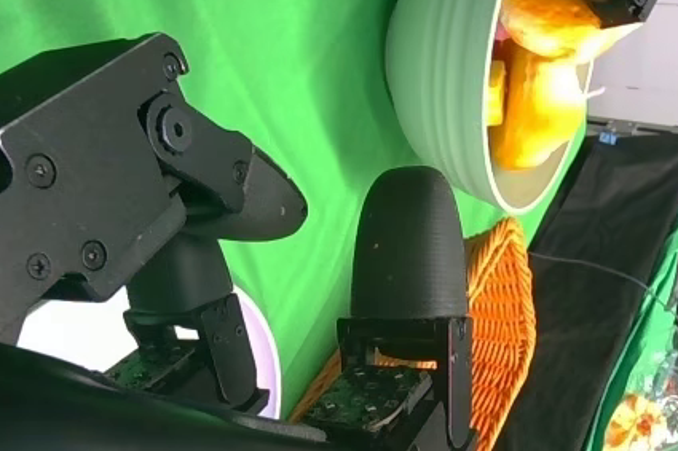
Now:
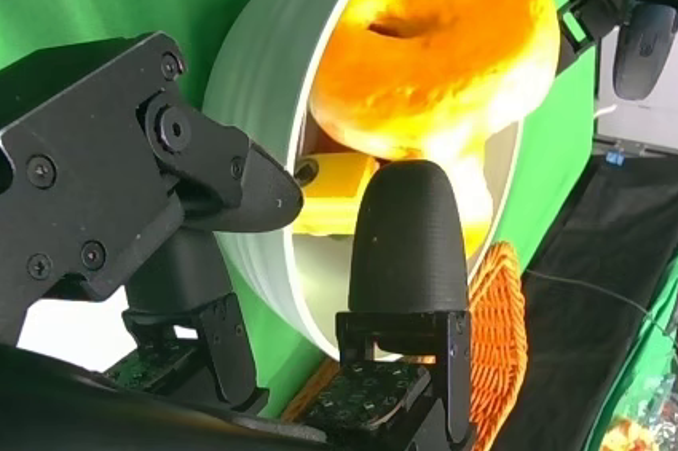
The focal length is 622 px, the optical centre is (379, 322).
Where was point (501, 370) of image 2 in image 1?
[511, 345]
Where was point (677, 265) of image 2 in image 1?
[675, 240]
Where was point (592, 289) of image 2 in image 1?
[593, 267]
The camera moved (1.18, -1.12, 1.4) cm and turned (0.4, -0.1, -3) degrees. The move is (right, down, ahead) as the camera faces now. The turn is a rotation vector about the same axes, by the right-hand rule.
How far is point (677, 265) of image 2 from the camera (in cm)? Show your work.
In image 1: (675, 240)
Lens distortion: small
Corrected for the turn = (675, 240) rotated by (-0.4, 0.1, 3) degrees = (680, 260)
Shift in y = 260 − 265 = -5 px, too small to triangulate
Depth ≈ 109.5 cm
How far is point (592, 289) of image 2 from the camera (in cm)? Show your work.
In image 1: (593, 267)
Lens distortion: small
Corrected for the turn = (593, 267) rotated by (-0.4, 0.1, 3) degrees = (597, 283)
Shift in y = 283 − 289 = -6 px, too small to triangulate
Depth ≈ 108.6 cm
